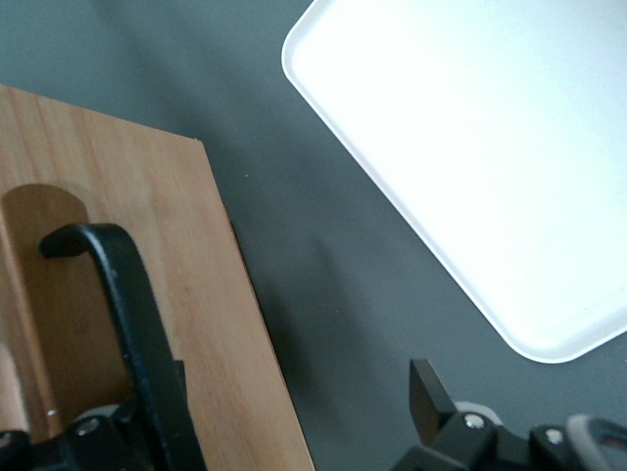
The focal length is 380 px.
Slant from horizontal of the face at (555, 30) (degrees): 0°
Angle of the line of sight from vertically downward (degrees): 26°
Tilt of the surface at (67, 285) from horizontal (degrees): 89°
